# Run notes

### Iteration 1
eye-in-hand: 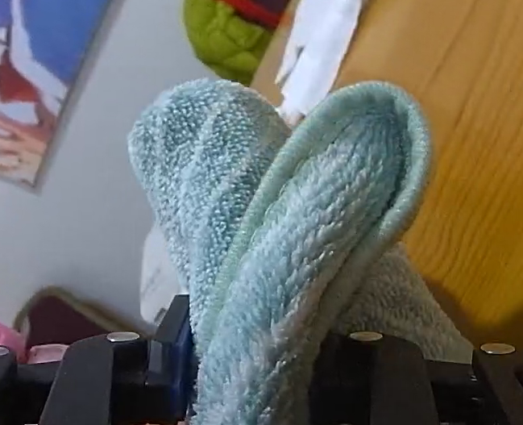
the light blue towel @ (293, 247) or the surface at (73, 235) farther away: the surface at (73, 235)
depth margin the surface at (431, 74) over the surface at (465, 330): 0.10 m

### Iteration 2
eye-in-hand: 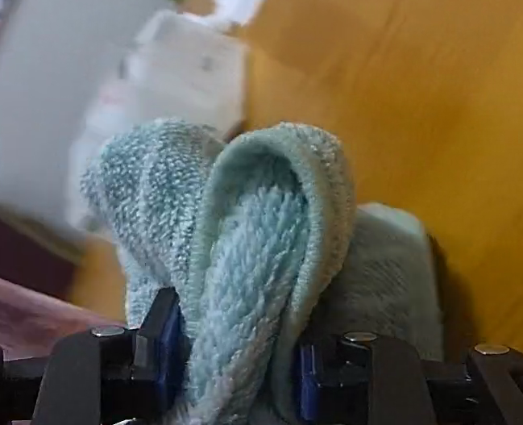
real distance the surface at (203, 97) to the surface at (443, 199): 0.21 m
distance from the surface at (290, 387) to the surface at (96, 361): 0.03 m
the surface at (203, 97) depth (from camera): 0.36 m
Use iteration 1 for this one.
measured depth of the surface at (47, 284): 1.78 m
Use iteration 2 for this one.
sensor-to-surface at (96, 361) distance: 0.09 m
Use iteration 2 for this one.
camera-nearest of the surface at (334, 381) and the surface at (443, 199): the surface at (334, 381)
